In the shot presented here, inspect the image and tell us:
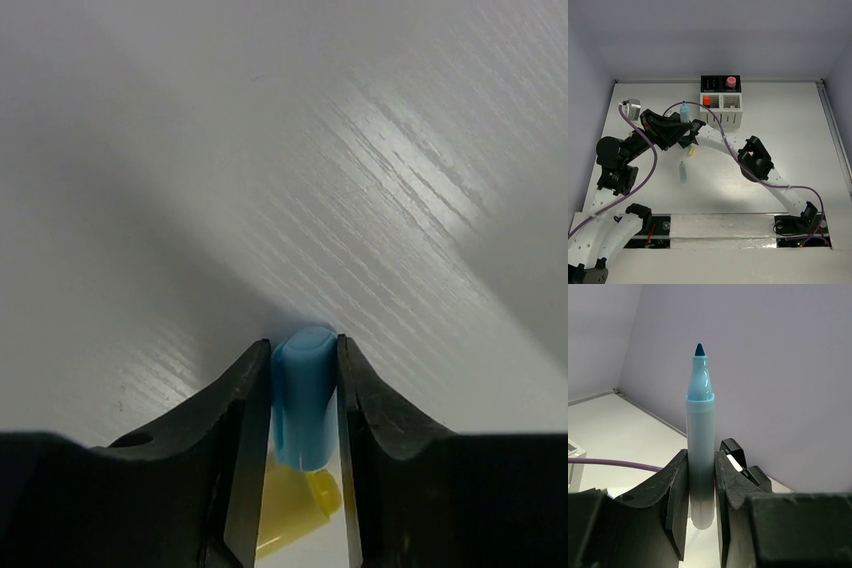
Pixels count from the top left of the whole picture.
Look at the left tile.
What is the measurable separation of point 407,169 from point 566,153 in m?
0.06

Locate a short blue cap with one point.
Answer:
[304,403]

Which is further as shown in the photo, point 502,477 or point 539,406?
point 539,406

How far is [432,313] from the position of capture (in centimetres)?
15.5

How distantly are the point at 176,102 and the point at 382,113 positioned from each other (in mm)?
59

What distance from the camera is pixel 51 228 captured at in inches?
5.38

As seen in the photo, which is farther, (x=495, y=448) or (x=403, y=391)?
(x=403, y=391)

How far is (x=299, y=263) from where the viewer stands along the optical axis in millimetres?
146

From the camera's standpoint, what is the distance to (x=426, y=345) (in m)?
0.16

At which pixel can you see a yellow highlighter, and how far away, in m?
(282, 509), 0.150 m

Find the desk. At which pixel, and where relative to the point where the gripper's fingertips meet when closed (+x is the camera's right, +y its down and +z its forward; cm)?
(294, 178), offset (-0.3, -5.1, -1.0)

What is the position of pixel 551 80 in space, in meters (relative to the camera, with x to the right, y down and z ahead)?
(0.083, -0.064, 0.139)

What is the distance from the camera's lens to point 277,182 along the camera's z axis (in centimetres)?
13.9

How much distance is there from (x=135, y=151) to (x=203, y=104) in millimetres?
23

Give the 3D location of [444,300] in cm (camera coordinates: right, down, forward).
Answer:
(5.4, 0.6, 15.4)

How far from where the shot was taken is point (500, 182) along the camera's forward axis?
14.6cm

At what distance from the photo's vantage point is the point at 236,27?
0.13m

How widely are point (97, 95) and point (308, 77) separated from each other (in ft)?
0.19

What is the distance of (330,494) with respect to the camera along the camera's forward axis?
0.517 ft
